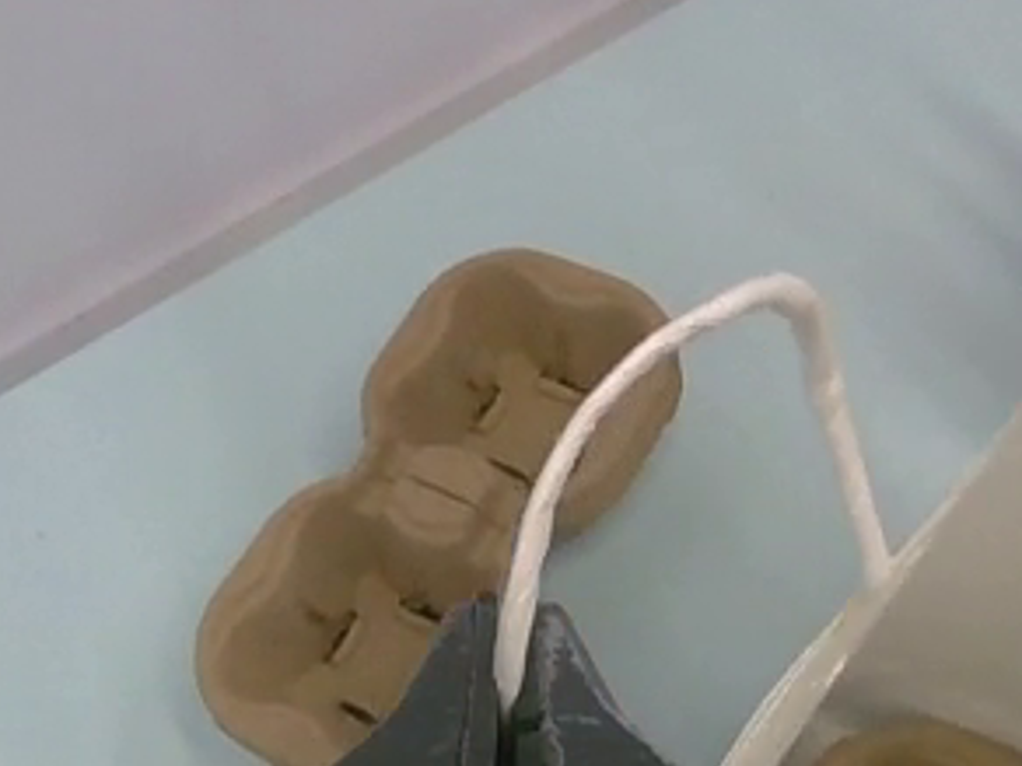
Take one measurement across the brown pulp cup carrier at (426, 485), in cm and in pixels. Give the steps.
Actual size ≈ 21.1 cm
Edge pixels: (247, 747), (576, 268)
Size in the image = √((576 − 247)² + (747 − 268)²) = 581 px
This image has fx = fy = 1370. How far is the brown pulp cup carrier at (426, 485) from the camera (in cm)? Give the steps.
Distance from the camera = focal length × actual size ÷ size in the image = 1370 × 21.1 ÷ 581 = 49.8 cm
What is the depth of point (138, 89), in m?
0.58
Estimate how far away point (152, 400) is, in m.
0.61
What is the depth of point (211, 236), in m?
0.66
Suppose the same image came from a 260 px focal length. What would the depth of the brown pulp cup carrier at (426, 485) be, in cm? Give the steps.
Distance from the camera = focal length × actual size ÷ size in the image = 260 × 21.1 ÷ 581 = 9.4 cm
